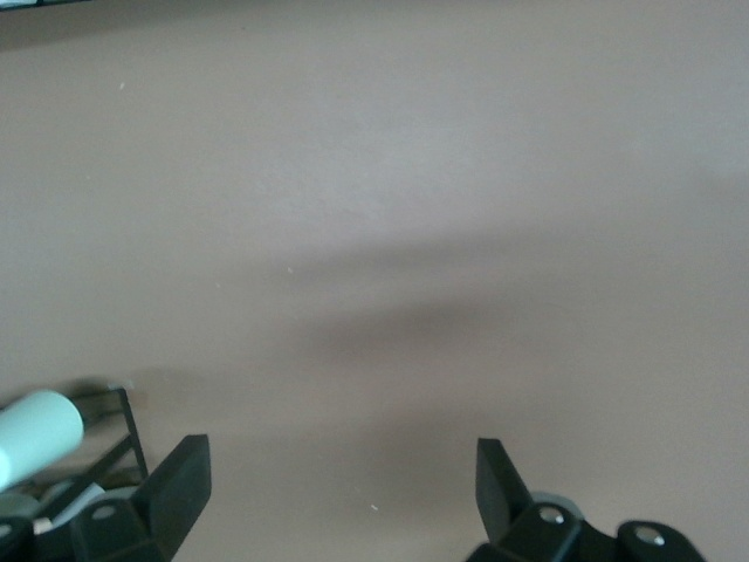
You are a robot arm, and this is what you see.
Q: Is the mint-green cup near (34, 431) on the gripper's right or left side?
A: left
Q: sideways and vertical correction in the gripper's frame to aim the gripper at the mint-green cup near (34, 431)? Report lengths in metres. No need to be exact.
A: left 0.33 m, down 0.12 m
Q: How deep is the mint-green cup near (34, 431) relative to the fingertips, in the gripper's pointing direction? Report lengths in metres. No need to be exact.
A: approximately 0.27 m
